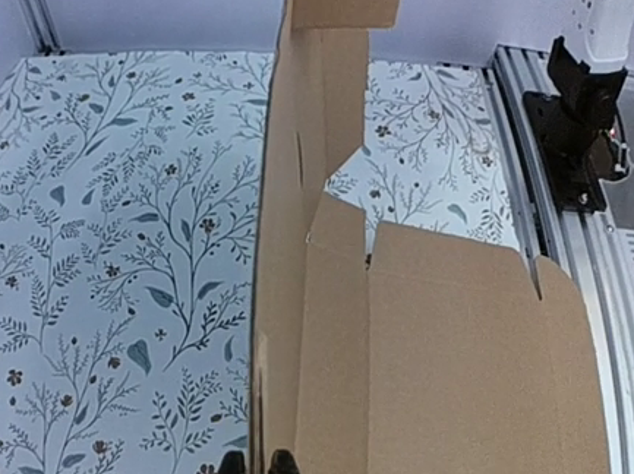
The photo places the spot at pixel column 227, row 385 at a depth of forty centimetres.
The estimated depth of the spot at pixel column 54, row 171 from the camera is fifty-three centimetres.
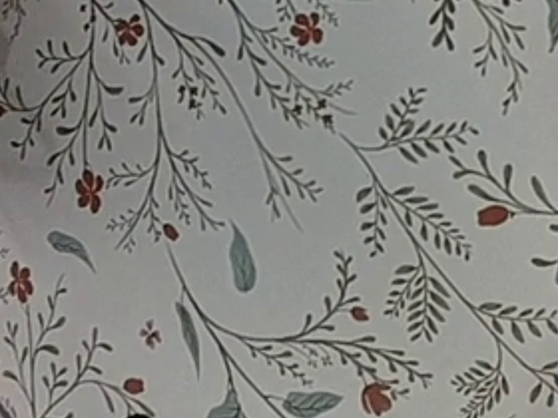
The photo places the spot at pixel column 166, row 200 at a depth of twenty-eight centimetres.
The estimated depth of the spot at pixel column 176, row 381 from the camera is twenty-eight centimetres.
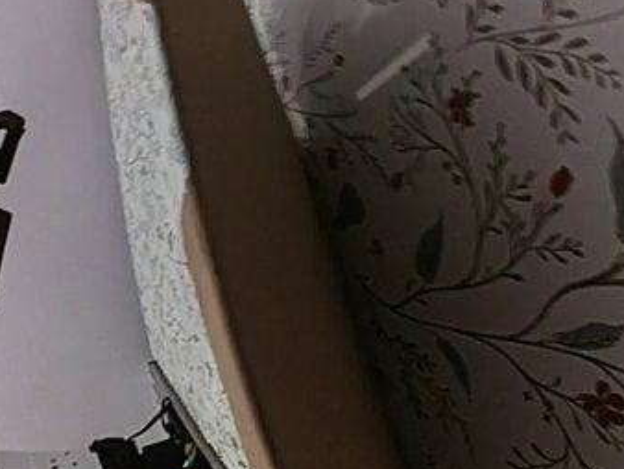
The photo places the spot at pixel column 355, row 111 at a depth of twenty-six centimetres.
The estimated depth of the spot at pixel column 600, row 348 from the camera is seventeen centimetres.
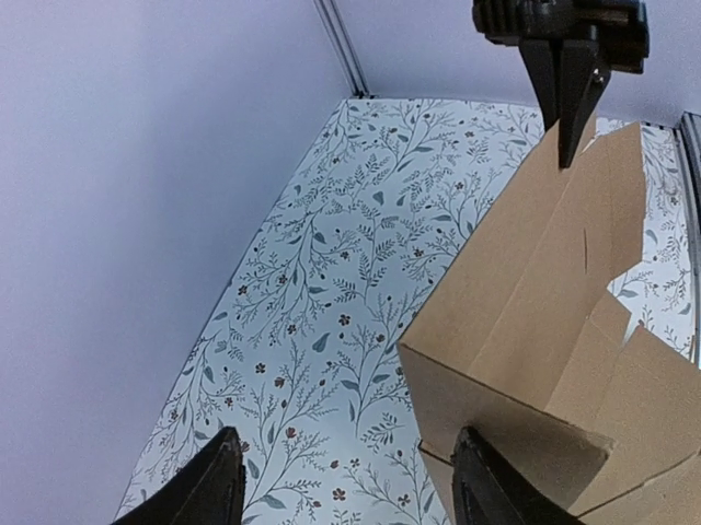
The photo places the spot at pixel column 75, row 357 at a depth of thirty-nine centimetres.
The estimated depth of the spot at pixel column 198, row 82 from the camera is forty-eight centimetres.
